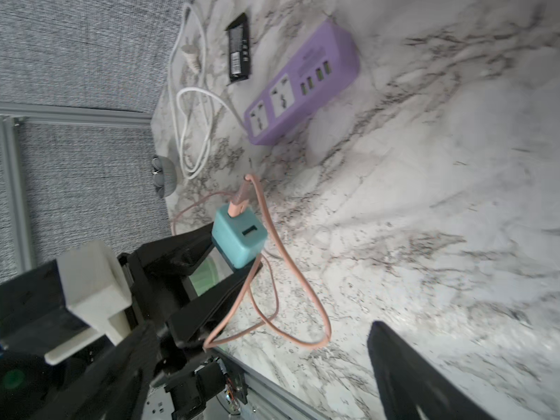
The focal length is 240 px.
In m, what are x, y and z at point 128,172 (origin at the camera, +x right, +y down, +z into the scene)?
(-0.569, -0.130, 0.834)

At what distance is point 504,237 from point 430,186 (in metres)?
0.06

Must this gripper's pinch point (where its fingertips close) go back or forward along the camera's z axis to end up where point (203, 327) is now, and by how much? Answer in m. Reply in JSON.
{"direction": "forward", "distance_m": 0.078}

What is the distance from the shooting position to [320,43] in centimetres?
22.1

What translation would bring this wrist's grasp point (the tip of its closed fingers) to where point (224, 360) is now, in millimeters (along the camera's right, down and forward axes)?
(-132, 295, 477)

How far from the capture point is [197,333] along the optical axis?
172 mm

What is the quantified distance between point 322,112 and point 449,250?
6.91 inches

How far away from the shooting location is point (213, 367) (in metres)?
0.57

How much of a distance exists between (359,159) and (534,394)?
20.3 cm

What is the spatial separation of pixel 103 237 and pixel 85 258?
809 millimetres

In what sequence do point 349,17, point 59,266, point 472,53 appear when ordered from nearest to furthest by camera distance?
point 59,266 → point 472,53 → point 349,17

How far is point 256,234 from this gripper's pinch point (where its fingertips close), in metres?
0.08

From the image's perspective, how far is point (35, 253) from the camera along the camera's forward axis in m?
0.64

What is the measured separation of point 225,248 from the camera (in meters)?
0.19

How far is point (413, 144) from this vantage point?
0.680 feet

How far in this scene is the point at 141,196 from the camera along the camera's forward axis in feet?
2.78

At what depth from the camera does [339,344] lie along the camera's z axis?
30.1 centimetres

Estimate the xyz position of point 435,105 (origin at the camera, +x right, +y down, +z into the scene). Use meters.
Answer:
(0.121, -0.077, 0.192)

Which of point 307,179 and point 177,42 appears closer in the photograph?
point 307,179

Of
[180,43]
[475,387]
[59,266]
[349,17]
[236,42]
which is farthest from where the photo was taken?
[180,43]

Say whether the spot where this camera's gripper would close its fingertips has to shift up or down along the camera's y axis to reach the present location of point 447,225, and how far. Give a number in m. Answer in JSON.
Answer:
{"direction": "up", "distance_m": 0.037}

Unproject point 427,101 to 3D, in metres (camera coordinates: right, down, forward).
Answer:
(0.118, -0.082, 0.195)

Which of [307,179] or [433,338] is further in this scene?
[307,179]

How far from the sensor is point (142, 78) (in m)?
0.63

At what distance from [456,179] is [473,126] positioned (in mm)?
36

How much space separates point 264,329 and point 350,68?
0.40 metres

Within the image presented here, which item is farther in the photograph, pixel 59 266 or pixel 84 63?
pixel 84 63
